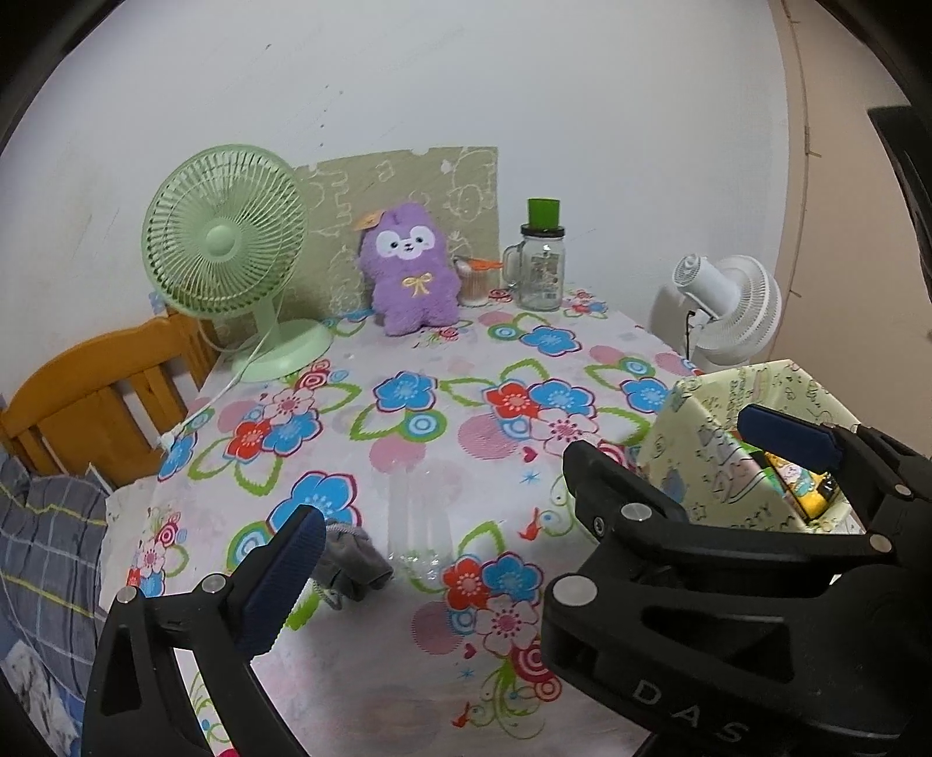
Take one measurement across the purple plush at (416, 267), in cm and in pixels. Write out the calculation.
Physical size: about 11.8 cm
Edges: (372, 281), (447, 258)
Size in pixels = sqrt((447 - 372)^2 + (281 - 258)^2) = 78 px
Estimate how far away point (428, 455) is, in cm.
32.4
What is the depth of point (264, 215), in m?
0.308
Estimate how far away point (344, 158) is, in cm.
45.7
